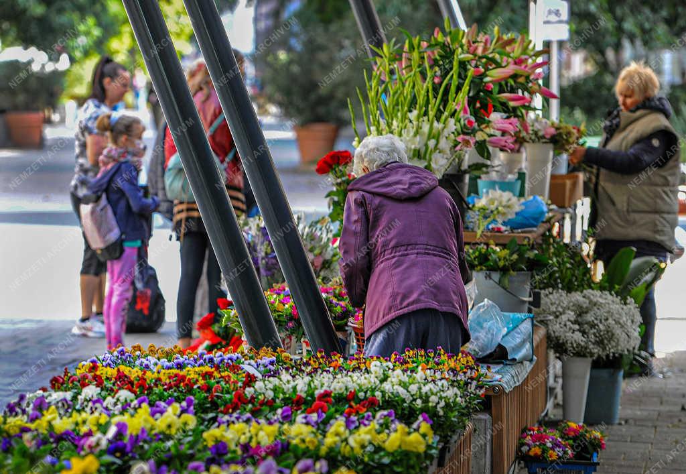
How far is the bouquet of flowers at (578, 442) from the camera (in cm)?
893.7
